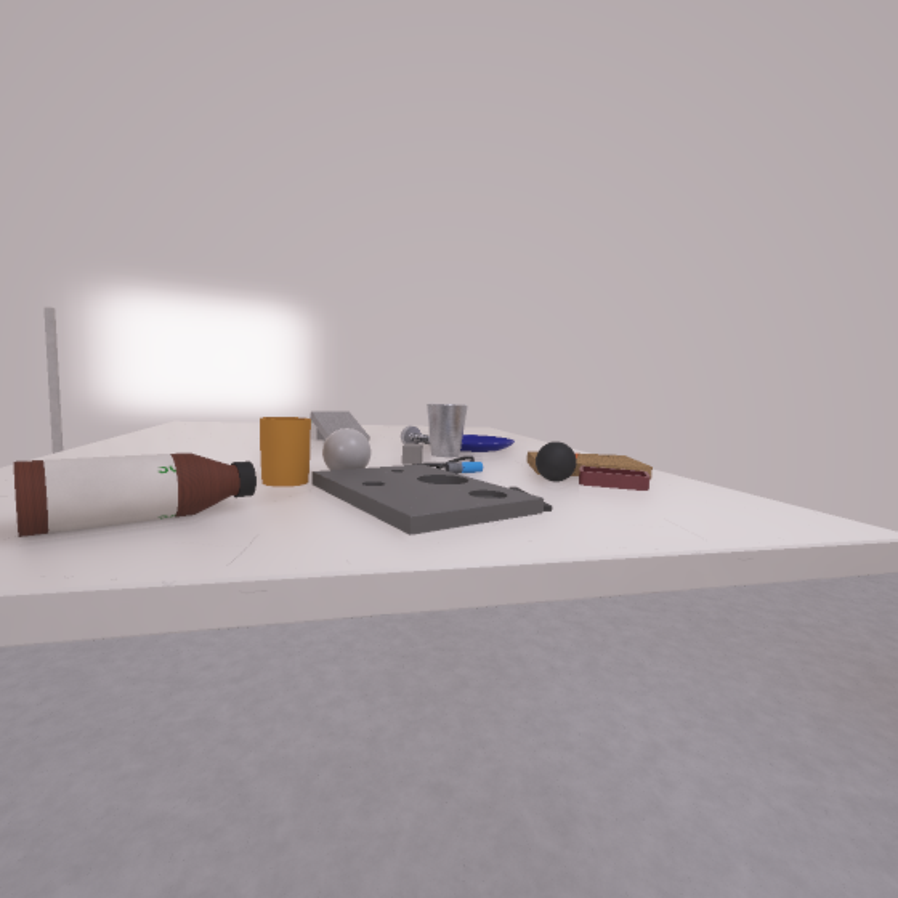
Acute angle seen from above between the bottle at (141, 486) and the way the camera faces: 49°
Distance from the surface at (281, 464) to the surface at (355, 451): 0.085 metres
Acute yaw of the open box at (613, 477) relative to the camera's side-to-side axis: 16°
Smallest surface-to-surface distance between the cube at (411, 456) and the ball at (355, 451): 0.091 metres
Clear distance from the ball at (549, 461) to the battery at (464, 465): 0.071 metres
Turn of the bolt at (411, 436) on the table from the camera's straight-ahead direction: 37°
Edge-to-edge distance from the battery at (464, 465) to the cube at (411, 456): 0.065 metres
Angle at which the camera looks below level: 7°
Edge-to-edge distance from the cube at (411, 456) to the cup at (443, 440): 0.063 metres
